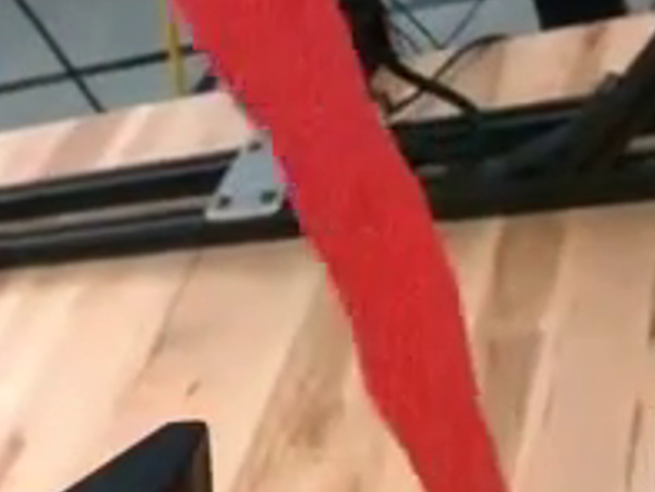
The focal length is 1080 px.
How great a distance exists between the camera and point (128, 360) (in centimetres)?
60.4

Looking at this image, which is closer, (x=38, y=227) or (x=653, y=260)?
(x=653, y=260)

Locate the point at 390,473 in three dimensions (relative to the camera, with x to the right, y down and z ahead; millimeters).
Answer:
(28, 100, 467)

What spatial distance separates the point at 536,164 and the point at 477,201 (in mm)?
39

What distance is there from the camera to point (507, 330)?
50.9 cm

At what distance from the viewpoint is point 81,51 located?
133.49 inches

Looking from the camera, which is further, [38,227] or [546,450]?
[38,227]

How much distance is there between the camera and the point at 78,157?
31.83 inches

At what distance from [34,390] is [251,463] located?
0.573 feet

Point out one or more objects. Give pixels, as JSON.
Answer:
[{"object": "loose red strip", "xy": [334, 177]}]

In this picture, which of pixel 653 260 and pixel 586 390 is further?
pixel 653 260

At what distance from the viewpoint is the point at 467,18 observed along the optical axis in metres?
2.552

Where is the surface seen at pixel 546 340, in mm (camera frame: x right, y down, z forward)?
(101, 44, 496)

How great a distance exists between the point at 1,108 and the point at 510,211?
3.025 metres

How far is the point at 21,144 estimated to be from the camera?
0.864 m

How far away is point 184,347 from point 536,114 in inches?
9.19

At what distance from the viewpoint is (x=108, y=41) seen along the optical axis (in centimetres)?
337.5

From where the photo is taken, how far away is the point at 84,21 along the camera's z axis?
3575mm
